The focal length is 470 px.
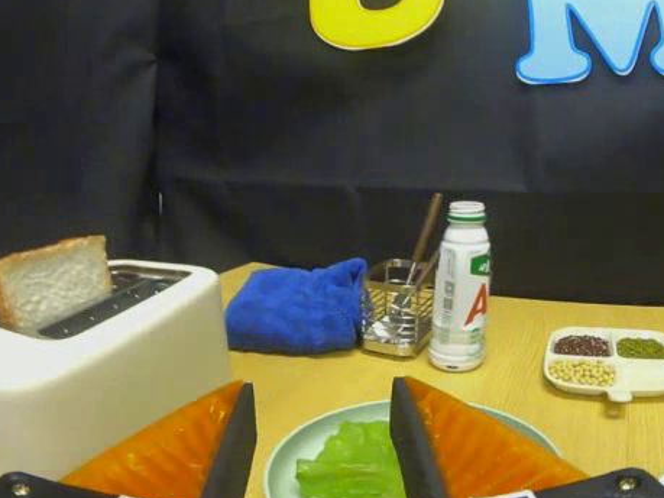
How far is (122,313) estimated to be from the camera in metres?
0.258

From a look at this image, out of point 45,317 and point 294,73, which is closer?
point 45,317

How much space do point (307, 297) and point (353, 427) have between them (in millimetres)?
254

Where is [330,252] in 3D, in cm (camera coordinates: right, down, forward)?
(-0.3, 0.8, 85.4)

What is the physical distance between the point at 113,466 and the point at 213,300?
9.26 inches

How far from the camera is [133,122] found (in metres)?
1.004

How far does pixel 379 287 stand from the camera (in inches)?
20.76

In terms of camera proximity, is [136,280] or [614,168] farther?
[614,168]

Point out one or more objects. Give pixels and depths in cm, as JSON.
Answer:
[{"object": "leafy greens", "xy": [355, 487], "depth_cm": 27.4}, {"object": "pale green plate", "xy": [284, 466], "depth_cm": 31.8}, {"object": "white bottle", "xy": [459, 287], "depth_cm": 46.3}, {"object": "white toaster", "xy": [65, 369], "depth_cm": 18.8}, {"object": "blue cloth", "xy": [295, 309], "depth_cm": 55.4}]

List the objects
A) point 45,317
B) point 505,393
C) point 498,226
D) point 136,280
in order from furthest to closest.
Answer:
point 498,226 → point 505,393 → point 136,280 → point 45,317

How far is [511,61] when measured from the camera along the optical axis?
602 millimetres

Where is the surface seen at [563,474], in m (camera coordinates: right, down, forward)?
(0.052, 0.061, 0.087)

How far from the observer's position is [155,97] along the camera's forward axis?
40.80 inches

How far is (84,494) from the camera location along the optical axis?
2.78 inches

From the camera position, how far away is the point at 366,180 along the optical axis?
0.779 m

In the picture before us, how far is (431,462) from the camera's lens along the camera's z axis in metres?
0.101

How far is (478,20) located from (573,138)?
250 millimetres

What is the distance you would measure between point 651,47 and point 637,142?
0.156m
